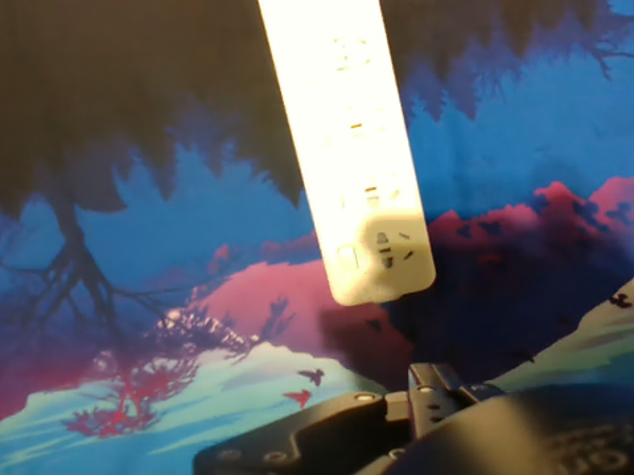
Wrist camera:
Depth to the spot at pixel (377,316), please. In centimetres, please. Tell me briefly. The depth of the spot at pixel (377,316) is 43.0 centimetres.
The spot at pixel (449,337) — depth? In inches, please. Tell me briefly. Looking through the camera, the spot at pixel (449,337) is about 17.0 inches away.
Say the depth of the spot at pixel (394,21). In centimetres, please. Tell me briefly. In this image, the depth of the spot at pixel (394,21) is roughly 39.3 centimetres.
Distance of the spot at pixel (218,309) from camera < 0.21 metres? no
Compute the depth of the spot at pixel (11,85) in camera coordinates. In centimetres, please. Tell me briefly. From the lens, the spot at pixel (11,85) is about 40.9 centimetres away.
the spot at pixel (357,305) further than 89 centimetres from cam no
